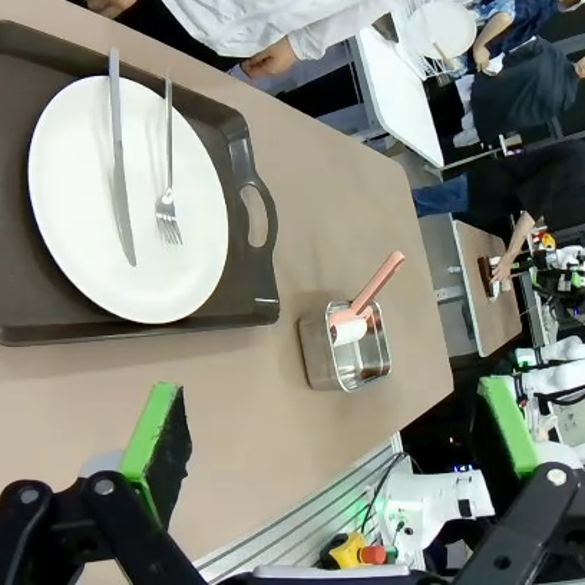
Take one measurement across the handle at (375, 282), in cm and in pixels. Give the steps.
Real size ≈ 11.0 cm
Endpoints: (352, 312), (400, 253)
Size in the image = sqrt((400 - 352)^2 + (312 - 253)^2) = 76 px
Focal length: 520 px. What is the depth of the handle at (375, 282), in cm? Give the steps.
Depth = focal length * real size / size in the image = 520 * 11.0 / 76 = 75.3 cm
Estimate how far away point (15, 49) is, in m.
0.397
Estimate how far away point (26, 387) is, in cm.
35.5
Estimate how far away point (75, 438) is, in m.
0.380
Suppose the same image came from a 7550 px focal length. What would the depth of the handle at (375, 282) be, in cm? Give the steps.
Depth = focal length * real size / size in the image = 7550 * 11.0 / 76 = 1092.8 cm
